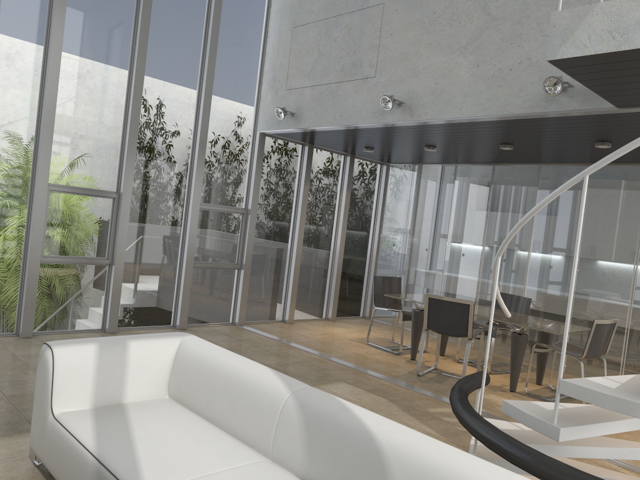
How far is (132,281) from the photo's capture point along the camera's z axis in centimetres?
665

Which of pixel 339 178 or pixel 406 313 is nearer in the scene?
pixel 406 313

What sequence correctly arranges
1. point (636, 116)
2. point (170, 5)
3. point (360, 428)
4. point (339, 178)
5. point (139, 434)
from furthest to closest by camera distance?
point (339, 178), point (170, 5), point (636, 116), point (139, 434), point (360, 428)

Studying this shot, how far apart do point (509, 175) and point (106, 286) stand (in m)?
5.55

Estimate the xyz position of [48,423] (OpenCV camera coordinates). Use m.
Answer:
(-1.43, 0.97, 2.92)

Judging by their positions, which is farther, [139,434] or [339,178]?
[339,178]

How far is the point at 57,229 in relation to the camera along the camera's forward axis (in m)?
6.00

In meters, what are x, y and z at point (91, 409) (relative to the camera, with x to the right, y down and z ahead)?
(-1.24, 0.92, 3.02)

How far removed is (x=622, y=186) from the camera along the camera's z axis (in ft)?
22.3

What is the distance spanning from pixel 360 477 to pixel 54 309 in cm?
488

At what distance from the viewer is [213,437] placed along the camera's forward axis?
2.82 meters

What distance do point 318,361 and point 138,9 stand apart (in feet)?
14.7

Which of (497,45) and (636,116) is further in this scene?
(497,45)

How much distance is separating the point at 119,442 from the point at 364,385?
317 centimetres

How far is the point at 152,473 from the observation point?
2384 millimetres

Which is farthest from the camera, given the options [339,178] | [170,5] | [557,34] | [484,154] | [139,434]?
[339,178]

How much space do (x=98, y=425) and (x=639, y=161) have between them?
6379 mm

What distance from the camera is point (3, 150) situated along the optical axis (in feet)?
18.3

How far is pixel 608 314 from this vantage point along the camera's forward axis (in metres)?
6.82

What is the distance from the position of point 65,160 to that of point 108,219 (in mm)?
791

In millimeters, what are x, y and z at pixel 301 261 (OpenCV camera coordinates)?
(-283, 331, 8505)

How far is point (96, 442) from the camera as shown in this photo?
2637 millimetres

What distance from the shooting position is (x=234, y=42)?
7289mm
